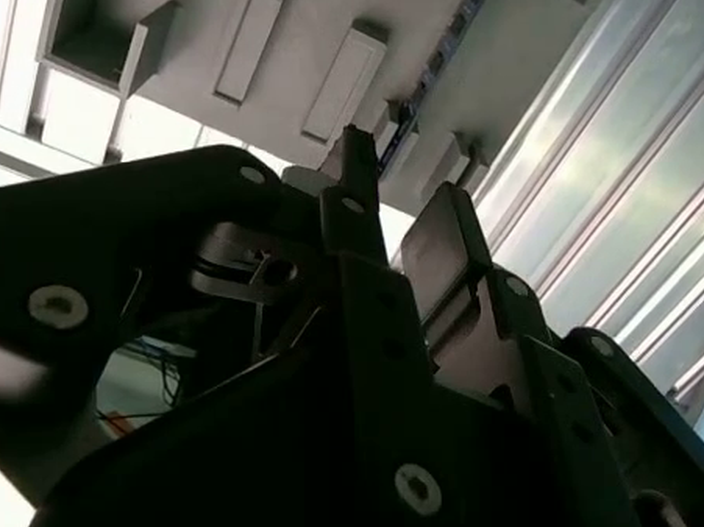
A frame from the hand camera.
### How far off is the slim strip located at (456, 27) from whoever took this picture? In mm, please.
256mm

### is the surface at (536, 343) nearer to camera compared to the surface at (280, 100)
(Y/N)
Y

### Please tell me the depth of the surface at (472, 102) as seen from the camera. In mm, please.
281mm

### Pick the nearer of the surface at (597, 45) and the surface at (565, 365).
the surface at (565, 365)

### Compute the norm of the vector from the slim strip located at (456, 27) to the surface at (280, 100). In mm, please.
86mm

